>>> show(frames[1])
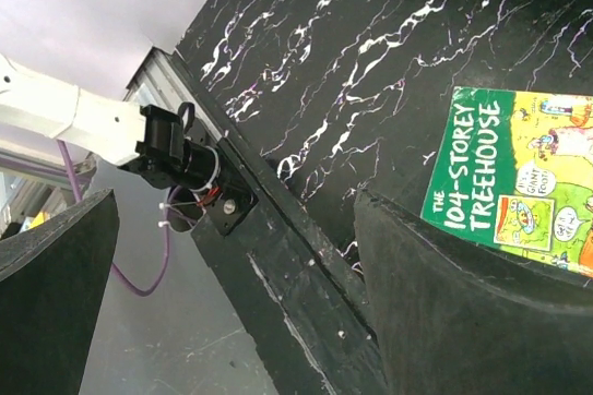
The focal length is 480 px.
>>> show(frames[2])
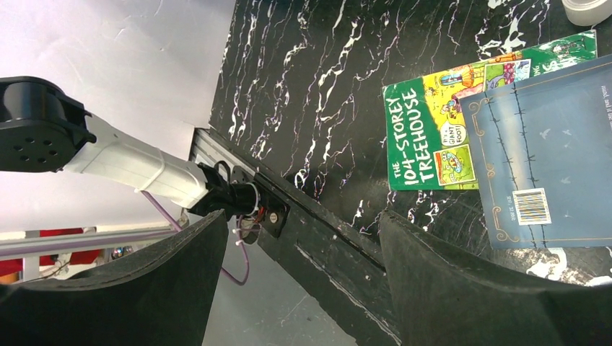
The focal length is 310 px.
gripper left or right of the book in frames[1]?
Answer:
left
